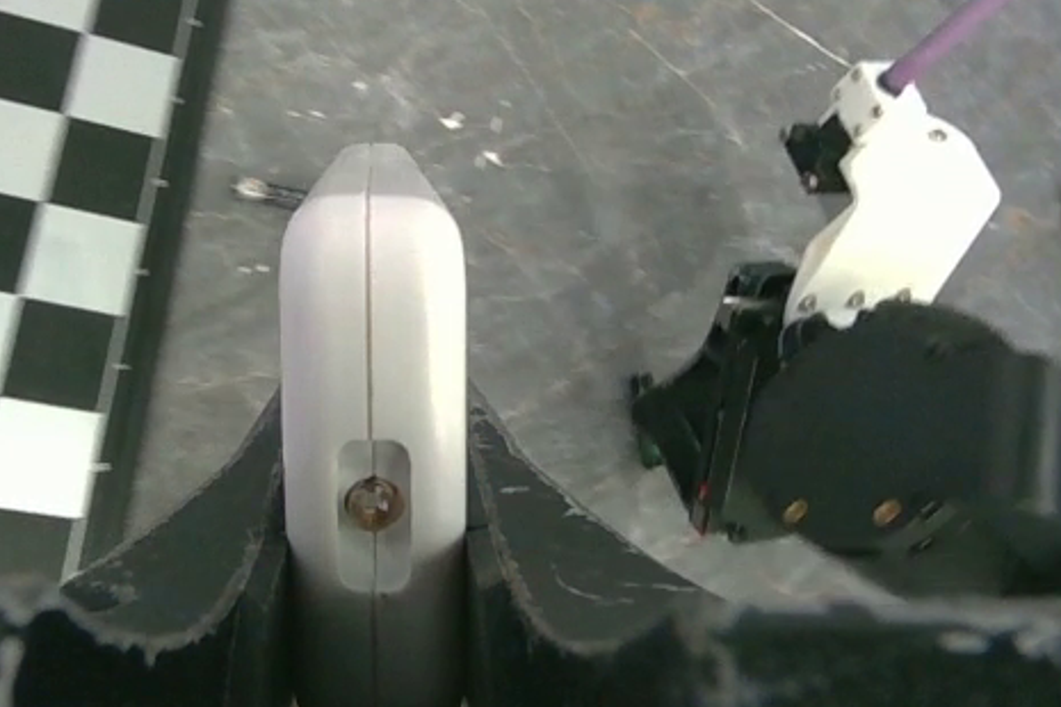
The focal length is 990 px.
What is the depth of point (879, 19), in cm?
57.6
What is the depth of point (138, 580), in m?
0.08
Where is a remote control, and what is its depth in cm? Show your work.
Position in the image: (373, 322)
Endpoints: (281, 443), (466, 443)
Span in pixels = 466 - 281 = 185 px
Real span ~ 1.7 cm
Distance = focal length * real span / span in pixels = 990 * 1.7 / 185 = 9.1 cm
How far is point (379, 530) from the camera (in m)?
0.09
